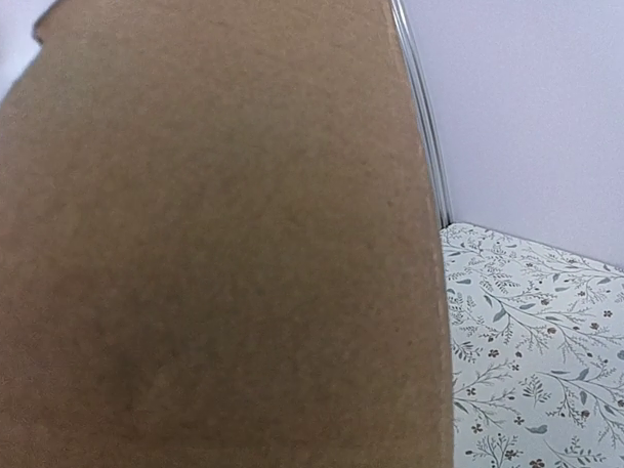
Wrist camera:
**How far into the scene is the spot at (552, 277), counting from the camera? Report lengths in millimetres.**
549 millimetres

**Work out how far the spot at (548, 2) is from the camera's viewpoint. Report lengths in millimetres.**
411 millimetres

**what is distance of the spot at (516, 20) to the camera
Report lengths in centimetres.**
49.0 centimetres

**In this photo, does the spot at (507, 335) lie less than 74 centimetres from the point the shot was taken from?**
yes

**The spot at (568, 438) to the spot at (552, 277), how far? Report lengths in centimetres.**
35.0 centimetres

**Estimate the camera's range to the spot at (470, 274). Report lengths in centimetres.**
65.5 centimetres

